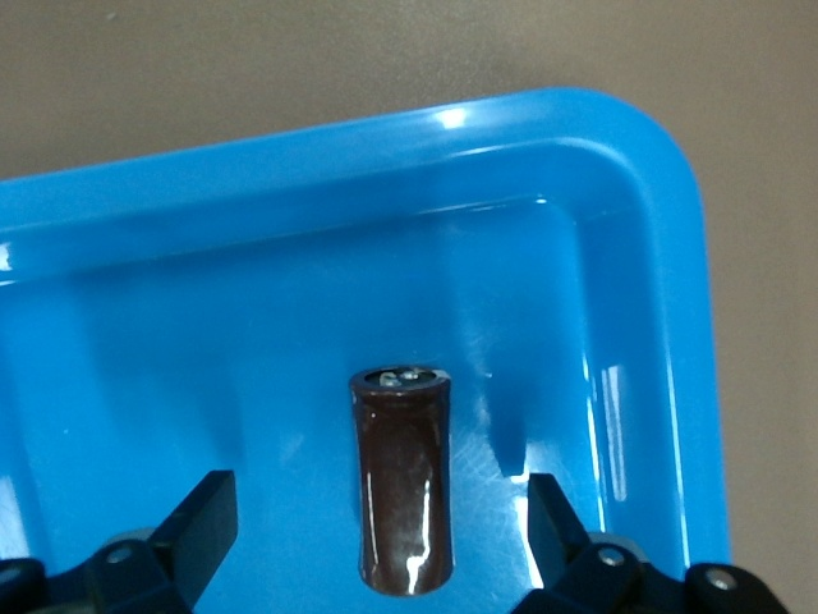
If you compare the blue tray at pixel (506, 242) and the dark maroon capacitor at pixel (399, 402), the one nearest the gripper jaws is the dark maroon capacitor.
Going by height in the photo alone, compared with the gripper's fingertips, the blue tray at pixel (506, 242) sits higher.
